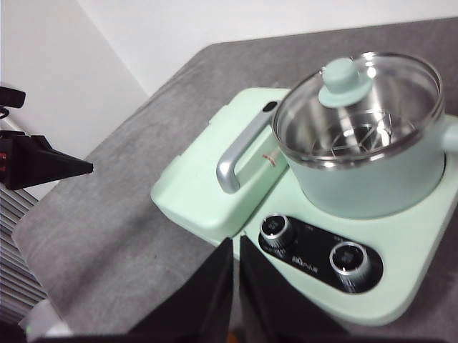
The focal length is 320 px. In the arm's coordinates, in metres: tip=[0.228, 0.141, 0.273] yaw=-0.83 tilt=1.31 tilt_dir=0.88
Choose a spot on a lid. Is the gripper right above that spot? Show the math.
Lid: pixel (357, 100)
Going straight down, the gripper lands: below the picture
Error right in the picture ≈ 0.083 m
Error up in the picture ≈ 0.186 m
Picture right, in the arm's axes = (cos(yaw), sin(yaw)) = (cos(-0.83), sin(-0.83)) = (0.675, -0.738)
Picture up, in the arm's axes = (-sin(yaw), cos(yaw)) = (0.738, 0.675)
Move = error right × picture right + error up × picture up = 0.083 × (0.675, -0.738) + 0.186 × (0.738, 0.675) = (0.193, 0.064) m
New position = tip + move = (0.228, 0.141) + (0.193, 0.064) = (0.421, 0.205) m
Length of the move = √(0.193² + 0.064²) = 0.203 m
Lined up (within 0.02 m)? 0.203 ≥ 0.02, so no
